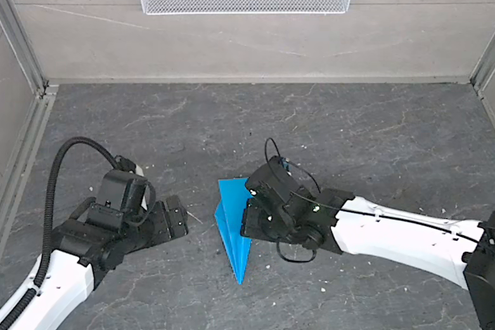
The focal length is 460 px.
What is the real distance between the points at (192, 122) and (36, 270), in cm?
65.4
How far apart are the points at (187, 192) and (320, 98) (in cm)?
43.5
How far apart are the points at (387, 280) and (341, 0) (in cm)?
57.7
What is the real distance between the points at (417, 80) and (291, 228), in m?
0.784
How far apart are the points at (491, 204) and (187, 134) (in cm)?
70.0
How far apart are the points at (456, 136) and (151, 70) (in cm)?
79.6
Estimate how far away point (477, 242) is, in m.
0.486
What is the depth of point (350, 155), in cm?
108.3
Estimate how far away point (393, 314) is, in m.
0.854
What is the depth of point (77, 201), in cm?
100.4
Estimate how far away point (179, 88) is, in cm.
122.9
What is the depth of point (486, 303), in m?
0.469
